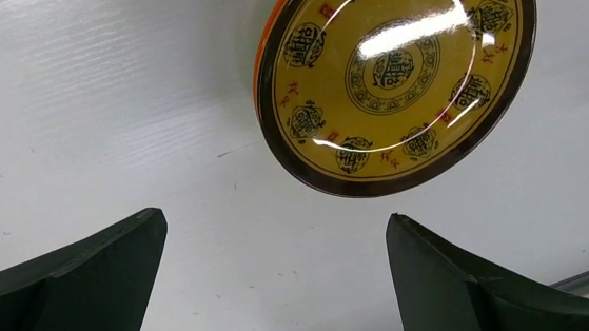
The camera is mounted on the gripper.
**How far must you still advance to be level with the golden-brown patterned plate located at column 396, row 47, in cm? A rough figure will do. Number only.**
10

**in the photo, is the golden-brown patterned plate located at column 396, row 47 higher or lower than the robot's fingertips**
higher

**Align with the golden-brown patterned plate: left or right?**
right

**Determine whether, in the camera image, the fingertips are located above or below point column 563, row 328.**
above

